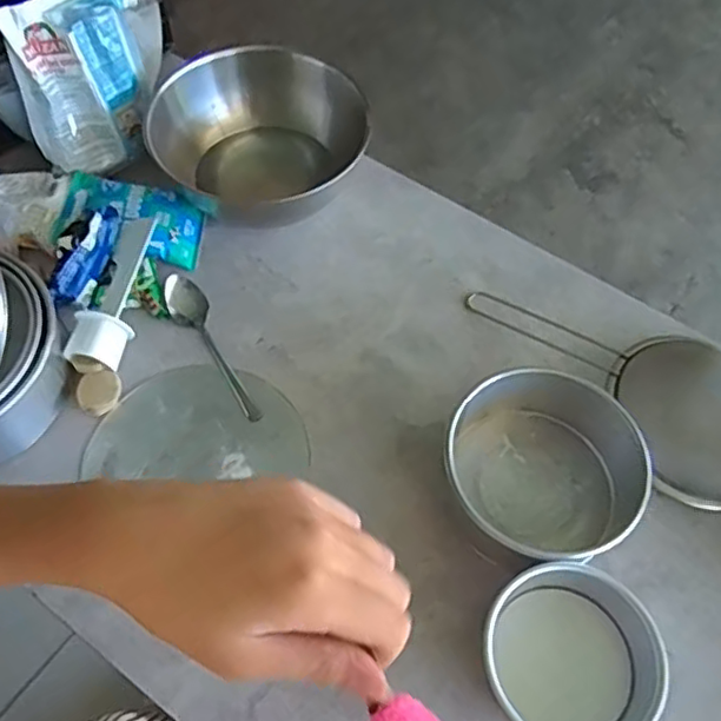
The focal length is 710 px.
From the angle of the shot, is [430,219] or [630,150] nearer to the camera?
[430,219]

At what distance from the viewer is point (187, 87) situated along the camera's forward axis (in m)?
0.801

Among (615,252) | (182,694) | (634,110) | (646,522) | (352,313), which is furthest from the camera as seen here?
(634,110)

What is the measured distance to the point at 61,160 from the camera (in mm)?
794

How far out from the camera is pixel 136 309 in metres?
0.740

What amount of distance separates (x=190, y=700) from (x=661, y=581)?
413mm

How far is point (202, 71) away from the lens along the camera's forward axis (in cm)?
80.4

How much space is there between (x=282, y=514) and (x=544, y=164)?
68.52 inches

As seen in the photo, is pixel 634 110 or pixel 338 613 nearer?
pixel 338 613

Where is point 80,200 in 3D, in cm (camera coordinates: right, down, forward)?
(-30.7, -17.5, 77.3)

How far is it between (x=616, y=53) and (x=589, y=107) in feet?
0.918

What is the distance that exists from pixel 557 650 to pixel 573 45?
6.393ft

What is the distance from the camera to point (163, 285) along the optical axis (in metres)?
0.756

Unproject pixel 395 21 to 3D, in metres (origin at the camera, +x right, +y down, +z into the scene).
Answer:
(0.107, -1.044, 2.174)

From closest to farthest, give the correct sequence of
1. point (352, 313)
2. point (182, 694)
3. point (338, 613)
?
point (338, 613)
point (182, 694)
point (352, 313)

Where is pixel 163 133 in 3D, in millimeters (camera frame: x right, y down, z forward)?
(-222, -255, 793)

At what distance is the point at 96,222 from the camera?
0.713m

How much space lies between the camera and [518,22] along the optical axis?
2.140 meters

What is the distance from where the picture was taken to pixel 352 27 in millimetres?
2139

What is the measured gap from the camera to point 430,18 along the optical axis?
2.181m

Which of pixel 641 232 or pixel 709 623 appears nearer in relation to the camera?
pixel 709 623

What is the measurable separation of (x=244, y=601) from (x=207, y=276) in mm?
579

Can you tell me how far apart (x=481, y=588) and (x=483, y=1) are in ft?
6.808
